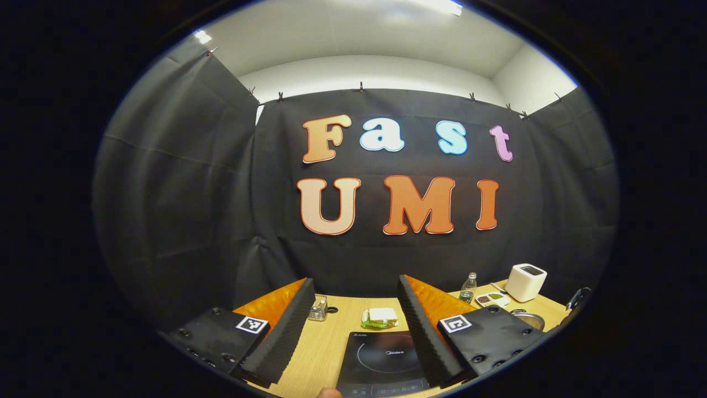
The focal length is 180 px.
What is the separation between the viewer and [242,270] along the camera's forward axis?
662 mm

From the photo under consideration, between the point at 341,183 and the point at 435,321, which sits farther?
the point at 341,183

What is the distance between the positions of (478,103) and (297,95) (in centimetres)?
121.3

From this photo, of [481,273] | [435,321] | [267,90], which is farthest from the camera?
[267,90]

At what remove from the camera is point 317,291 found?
83.1 centimetres

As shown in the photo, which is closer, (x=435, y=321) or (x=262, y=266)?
(x=435, y=321)

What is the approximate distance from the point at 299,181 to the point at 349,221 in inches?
13.36

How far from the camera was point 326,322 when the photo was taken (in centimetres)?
52.4

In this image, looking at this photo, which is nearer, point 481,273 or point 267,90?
point 481,273

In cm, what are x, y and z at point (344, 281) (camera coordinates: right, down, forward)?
(-4.1, 45.6, 81.2)

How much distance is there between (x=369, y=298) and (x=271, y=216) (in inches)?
26.77

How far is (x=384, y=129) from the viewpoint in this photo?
2.728 feet

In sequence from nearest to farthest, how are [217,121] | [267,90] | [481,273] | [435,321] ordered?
[435,321] → [217,121] → [481,273] → [267,90]

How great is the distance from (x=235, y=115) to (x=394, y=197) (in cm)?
93.1

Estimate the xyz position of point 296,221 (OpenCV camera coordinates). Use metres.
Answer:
(-0.284, 0.112, 0.853)

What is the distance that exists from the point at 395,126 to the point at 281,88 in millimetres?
828

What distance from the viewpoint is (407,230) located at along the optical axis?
0.791 metres

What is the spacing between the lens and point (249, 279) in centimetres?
68.4

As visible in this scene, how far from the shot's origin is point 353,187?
0.818 meters

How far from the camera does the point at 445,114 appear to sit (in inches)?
31.72

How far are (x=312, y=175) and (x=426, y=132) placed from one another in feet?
2.135

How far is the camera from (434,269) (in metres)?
0.771

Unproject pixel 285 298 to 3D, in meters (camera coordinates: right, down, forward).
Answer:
(-0.048, 0.079, 0.102)
